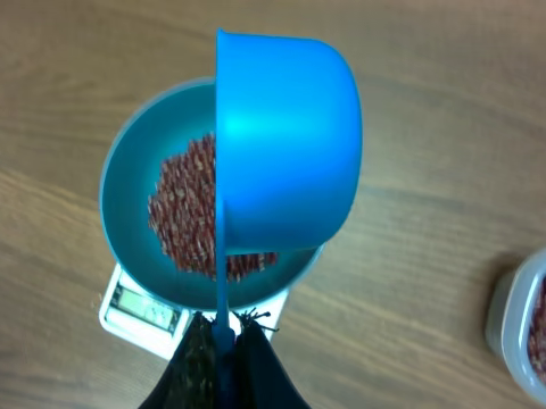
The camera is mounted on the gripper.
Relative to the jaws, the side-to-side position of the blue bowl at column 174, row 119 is 5.2 centimeters to the left.
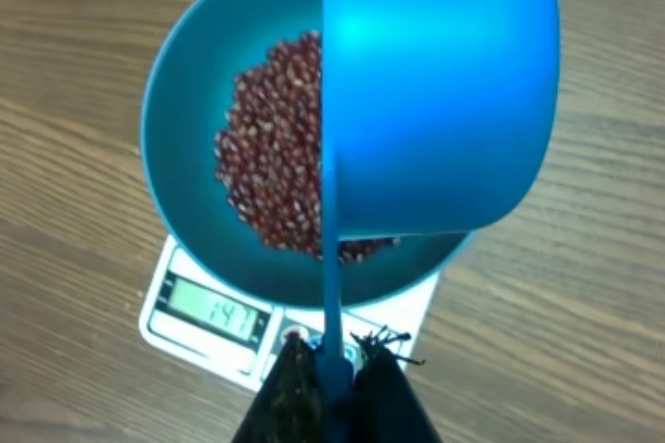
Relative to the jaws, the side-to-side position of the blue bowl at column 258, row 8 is 5.2 centimeters to the left.
